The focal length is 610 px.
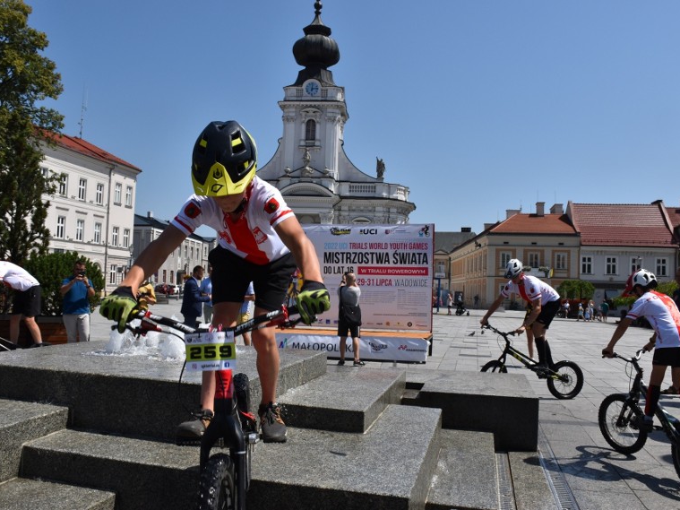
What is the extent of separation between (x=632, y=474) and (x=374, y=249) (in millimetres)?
9408

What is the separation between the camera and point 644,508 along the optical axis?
4.52 m

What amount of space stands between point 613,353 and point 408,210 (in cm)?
6978

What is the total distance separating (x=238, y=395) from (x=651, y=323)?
4.41 m

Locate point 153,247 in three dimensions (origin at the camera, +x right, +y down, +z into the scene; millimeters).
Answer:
(-976, -38, 3193)

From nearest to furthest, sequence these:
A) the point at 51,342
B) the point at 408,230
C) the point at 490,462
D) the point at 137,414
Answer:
the point at 137,414 → the point at 490,462 → the point at 51,342 → the point at 408,230

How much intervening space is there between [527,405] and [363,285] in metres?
8.54

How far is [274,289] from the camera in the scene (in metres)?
3.69

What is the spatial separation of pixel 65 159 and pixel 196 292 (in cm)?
4558

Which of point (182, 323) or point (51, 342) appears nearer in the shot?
point (182, 323)

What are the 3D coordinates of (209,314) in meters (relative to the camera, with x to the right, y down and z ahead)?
(-3.12, 1.41, 14.56)

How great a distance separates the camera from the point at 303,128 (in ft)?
237

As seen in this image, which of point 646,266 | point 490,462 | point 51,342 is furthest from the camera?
point 646,266

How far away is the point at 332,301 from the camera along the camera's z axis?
14171 mm

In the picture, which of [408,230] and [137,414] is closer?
[137,414]

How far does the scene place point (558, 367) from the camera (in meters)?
9.20

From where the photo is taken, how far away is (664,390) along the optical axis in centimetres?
965

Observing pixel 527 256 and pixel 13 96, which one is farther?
pixel 527 256

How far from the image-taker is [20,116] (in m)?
28.4

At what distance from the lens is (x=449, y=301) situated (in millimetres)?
52826

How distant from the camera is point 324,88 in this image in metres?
71.2

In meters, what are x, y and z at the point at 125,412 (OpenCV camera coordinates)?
(-1.43, 1.05, 4.06)

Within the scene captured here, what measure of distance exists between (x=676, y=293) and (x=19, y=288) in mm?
9857
